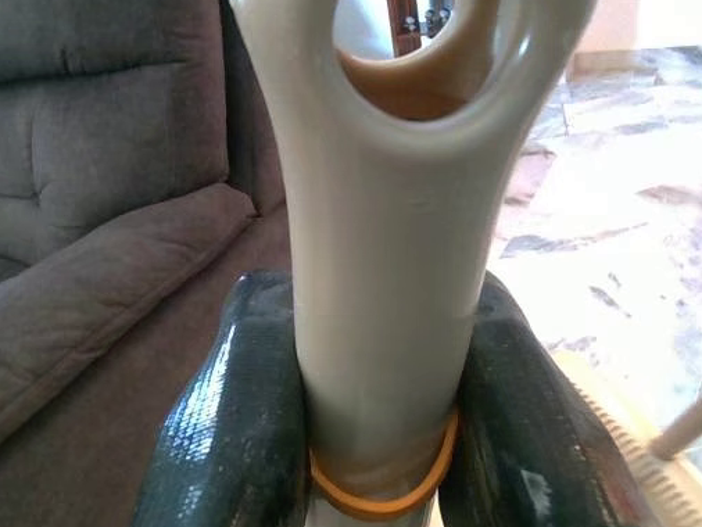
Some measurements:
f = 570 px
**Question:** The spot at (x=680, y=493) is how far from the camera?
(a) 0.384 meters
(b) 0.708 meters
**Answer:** (a) 0.384 meters

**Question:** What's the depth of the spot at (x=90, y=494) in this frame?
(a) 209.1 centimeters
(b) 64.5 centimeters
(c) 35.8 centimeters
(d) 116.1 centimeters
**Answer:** (b) 64.5 centimeters

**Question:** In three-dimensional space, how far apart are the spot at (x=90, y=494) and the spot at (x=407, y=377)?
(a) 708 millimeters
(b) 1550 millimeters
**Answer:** (a) 708 millimeters

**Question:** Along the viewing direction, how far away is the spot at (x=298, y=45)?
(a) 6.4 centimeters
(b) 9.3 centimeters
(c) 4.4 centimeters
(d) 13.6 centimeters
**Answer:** (a) 6.4 centimeters

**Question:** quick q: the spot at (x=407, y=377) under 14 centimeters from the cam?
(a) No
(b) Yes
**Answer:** (b) Yes

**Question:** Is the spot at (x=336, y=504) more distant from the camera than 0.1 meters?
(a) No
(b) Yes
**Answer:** (a) No

